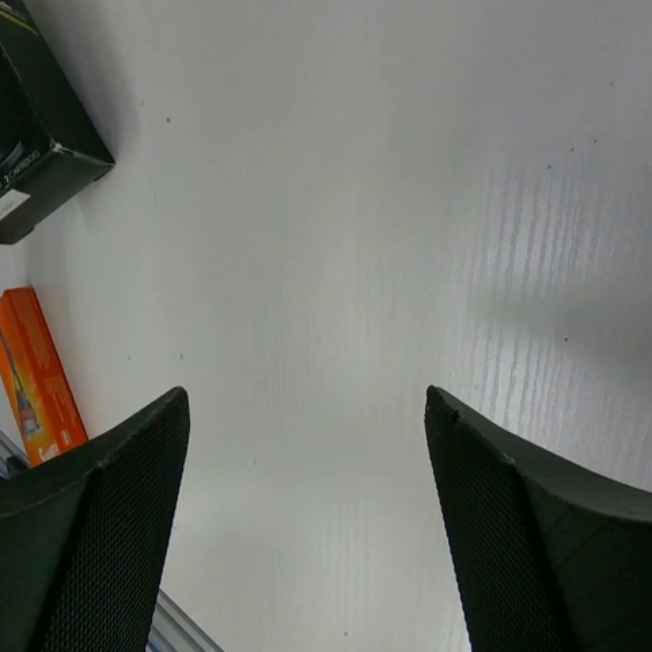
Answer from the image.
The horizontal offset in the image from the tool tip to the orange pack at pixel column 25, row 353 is 251 millimetres left.
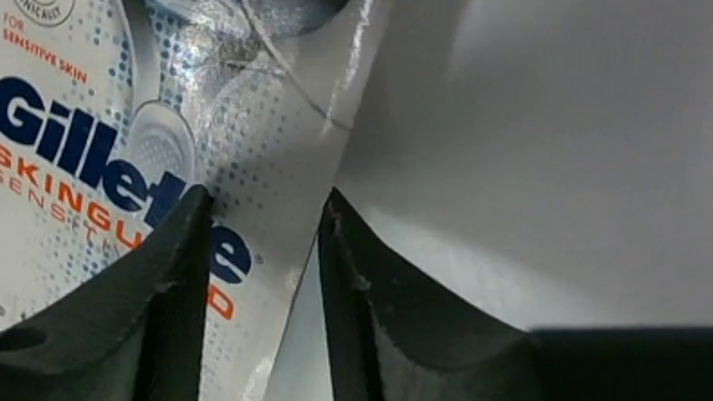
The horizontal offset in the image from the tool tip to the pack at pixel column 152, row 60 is 24 millimetres left.
